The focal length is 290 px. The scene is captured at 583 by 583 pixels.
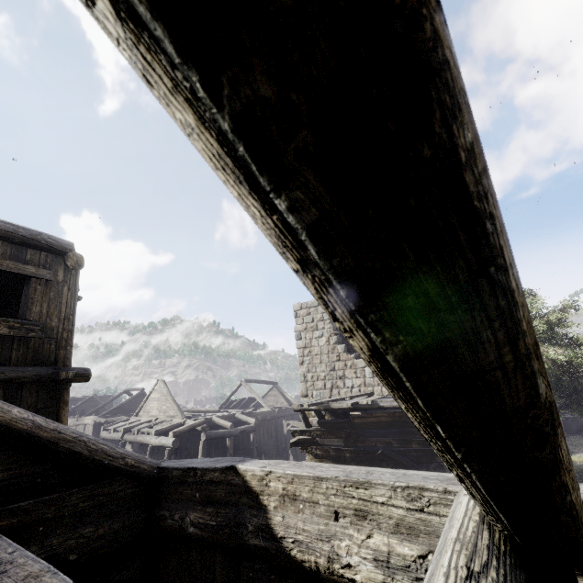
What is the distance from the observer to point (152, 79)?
434 mm

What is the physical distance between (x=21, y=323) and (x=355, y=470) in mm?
6628

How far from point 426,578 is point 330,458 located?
45.0ft

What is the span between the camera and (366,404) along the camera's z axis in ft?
36.8

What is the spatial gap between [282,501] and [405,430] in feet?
32.4

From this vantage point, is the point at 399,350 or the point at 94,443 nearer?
the point at 399,350

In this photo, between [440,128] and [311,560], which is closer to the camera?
[440,128]

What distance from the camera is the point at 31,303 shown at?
19.5 feet

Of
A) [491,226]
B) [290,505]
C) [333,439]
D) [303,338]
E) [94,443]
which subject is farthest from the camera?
[303,338]

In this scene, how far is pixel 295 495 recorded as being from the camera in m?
2.86

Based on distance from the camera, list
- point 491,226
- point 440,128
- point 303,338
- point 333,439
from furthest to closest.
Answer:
point 303,338 > point 333,439 > point 491,226 > point 440,128

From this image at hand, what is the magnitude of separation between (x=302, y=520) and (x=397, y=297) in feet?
10.0

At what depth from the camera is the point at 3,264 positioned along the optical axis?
568 cm

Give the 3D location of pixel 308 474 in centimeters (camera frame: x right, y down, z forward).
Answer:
(16, 175, 281)

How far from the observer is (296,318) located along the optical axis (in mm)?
15906

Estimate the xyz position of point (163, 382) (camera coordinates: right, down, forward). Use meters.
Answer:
(-10.98, 7.86, 25.34)

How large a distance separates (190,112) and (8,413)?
4.38 meters

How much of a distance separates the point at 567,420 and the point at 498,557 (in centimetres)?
4315

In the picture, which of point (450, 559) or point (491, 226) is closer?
point (491, 226)

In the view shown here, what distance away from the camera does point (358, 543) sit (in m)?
2.39

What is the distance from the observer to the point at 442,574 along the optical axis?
3.81 ft

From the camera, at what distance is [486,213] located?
1.67 feet

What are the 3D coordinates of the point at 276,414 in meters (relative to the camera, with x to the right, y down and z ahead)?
(-1.40, 11.89, 28.30)
